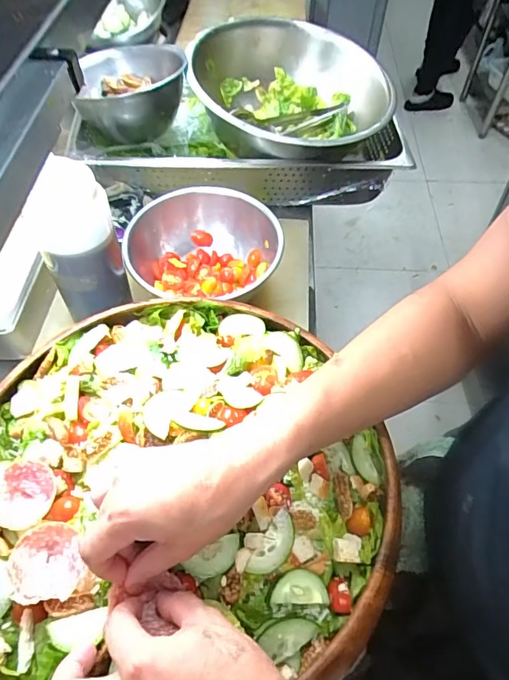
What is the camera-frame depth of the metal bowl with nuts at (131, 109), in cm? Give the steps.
Edges: (74, 97), (181, 96)
True size across the view ≈ 16.5 cm
Apparent size = sqrt((181 - 74)^2 + (97 - 96)^2) = 107 px
Focal length ≈ 460 px
Distance from the camera = focal length * true size / apparent size = 460 * 16.5 / 107 = 70.9 cm
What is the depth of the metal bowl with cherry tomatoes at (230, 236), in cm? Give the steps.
Edges: (121, 244), (284, 244)
True size across the view ≈ 21.3 cm
Apparent size = 284 - 121 = 163 px
Distance from the camera = focal length * true size / apparent size = 460 * 21.3 / 163 = 60.1 cm
